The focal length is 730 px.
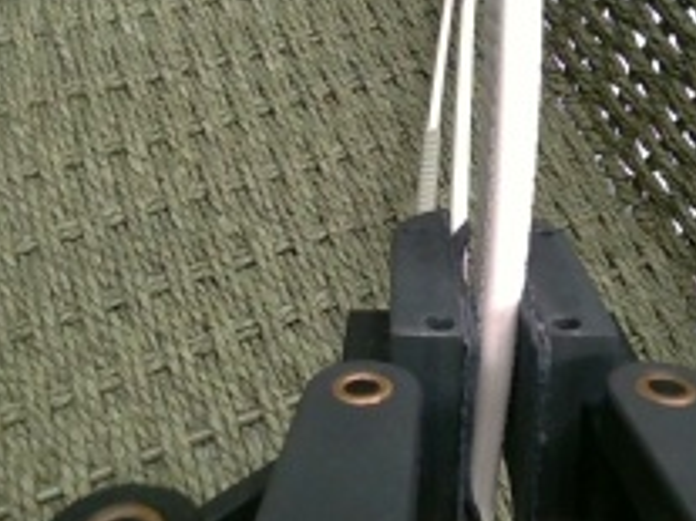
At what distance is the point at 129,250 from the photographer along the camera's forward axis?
0.227m

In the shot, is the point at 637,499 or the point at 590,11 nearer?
the point at 637,499

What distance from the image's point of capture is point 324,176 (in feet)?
0.807

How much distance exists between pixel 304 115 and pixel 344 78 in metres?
0.022

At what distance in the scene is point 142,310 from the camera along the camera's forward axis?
220 millimetres

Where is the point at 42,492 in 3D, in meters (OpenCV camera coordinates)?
(-0.078, 0.060, 0.195)

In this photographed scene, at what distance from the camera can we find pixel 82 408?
0.206 m

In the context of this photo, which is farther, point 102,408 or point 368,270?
point 368,270

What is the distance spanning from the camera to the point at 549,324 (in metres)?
0.080

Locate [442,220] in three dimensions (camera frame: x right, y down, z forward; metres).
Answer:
(0.015, -0.007, 0.117)

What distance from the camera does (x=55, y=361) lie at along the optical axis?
0.692 ft

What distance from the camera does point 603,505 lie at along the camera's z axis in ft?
0.252

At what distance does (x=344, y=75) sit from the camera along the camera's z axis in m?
0.266

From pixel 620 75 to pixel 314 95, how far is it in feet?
0.349

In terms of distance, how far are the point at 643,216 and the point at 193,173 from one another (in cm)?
15.4

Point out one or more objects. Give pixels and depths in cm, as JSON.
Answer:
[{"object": "basket floor", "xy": [105, 216], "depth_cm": 23.2}]

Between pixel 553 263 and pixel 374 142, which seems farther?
pixel 374 142
